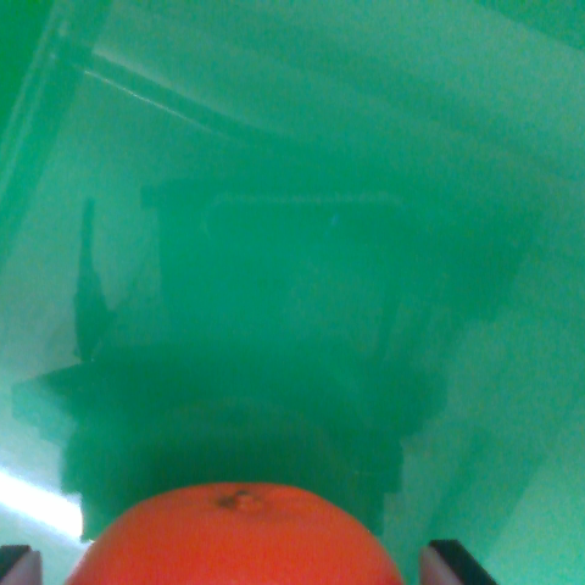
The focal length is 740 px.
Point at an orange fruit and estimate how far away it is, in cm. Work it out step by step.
Position in the image: (215, 533)
Edge pixels: (102, 533), (371, 533)
Span in the image = 371 − 102 = 269 px
Actual span ≈ 5.1 cm
Depth = focal length × actual span ÷ span in the image = 740 × 5.1 ÷ 269 = 14.0 cm
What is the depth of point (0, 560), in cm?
13.4
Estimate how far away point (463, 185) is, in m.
0.168
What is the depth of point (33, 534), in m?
0.174
